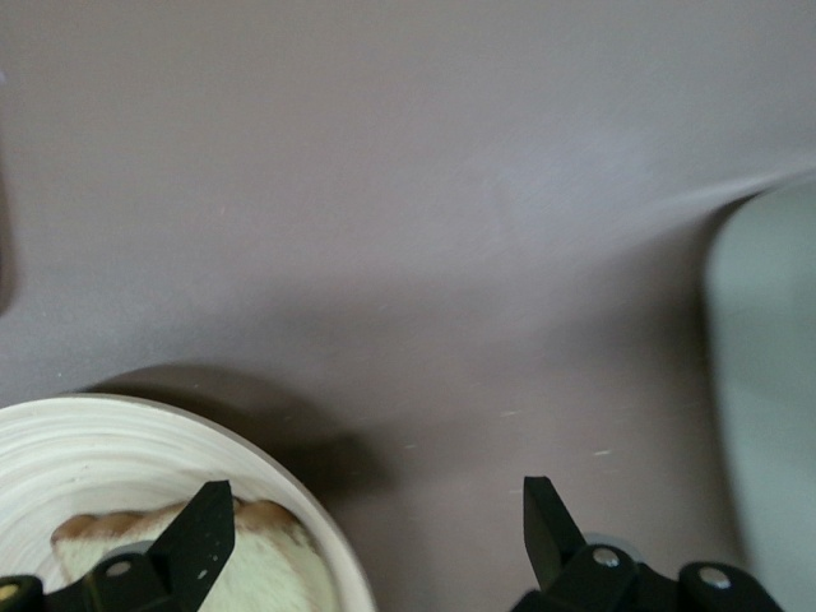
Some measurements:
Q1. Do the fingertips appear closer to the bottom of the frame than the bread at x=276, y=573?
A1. no

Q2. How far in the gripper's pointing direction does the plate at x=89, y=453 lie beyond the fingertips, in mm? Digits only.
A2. 89

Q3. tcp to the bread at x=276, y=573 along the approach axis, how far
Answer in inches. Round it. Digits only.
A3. 3

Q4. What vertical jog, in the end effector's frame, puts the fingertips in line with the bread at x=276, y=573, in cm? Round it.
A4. down by 8

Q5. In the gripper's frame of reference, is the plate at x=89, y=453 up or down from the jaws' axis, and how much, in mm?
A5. down by 26

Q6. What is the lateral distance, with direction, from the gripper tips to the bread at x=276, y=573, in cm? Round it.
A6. left by 6

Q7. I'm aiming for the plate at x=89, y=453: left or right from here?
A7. left

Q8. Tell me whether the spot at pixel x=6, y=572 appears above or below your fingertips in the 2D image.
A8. below

